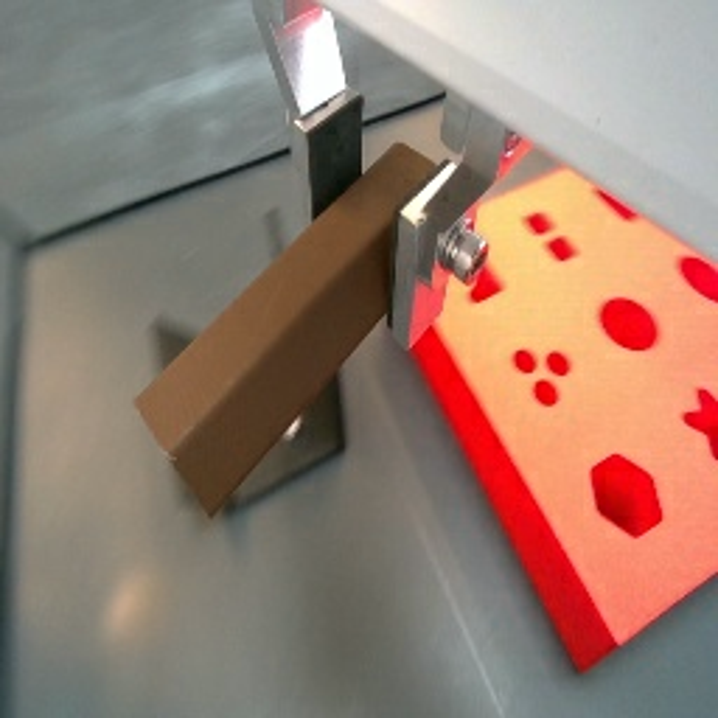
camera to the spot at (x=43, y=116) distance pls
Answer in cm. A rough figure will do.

Approximately 42 centimetres

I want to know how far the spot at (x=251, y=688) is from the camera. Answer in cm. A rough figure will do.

Approximately 24 centimetres

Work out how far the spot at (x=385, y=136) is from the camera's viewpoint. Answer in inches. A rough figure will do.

Approximately 19 inches

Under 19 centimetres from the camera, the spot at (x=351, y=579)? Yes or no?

No

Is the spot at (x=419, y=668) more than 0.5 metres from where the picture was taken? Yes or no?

No

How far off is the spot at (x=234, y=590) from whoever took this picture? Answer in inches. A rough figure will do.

Approximately 10 inches

